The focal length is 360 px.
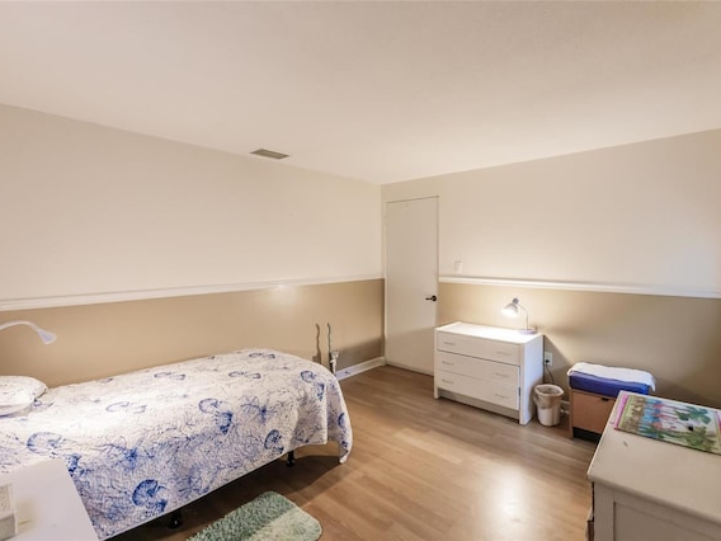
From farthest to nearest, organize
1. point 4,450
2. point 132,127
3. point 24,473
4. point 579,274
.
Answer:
point 579,274 > point 132,127 > point 4,450 > point 24,473

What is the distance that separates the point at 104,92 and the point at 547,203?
331 cm

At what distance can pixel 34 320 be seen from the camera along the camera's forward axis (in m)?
2.22

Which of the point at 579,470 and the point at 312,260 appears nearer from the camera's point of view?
the point at 579,470

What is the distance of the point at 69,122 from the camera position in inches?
92.5

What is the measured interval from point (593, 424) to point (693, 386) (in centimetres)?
76

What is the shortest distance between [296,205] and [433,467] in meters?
2.58

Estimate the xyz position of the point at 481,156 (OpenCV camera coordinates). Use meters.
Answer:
(1.10, -1.02, 3.18)

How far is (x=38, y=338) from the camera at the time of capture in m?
2.21

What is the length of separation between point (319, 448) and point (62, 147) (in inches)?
104

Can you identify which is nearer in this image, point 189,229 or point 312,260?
point 189,229

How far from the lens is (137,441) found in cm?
168

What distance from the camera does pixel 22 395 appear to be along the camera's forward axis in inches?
71.8

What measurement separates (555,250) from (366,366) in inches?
95.8

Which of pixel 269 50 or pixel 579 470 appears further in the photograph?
pixel 579 470

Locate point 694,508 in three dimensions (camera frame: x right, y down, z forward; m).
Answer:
(0.96, 0.68, 1.00)

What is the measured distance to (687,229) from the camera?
2.51 m

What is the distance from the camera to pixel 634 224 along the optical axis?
2.73 metres

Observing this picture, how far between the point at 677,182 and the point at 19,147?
436cm

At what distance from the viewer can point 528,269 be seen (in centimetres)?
331

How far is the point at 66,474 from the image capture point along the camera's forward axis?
116 cm

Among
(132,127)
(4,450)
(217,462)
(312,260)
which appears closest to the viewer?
(4,450)

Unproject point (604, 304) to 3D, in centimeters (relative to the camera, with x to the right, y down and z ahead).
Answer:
(201, 28, 287)
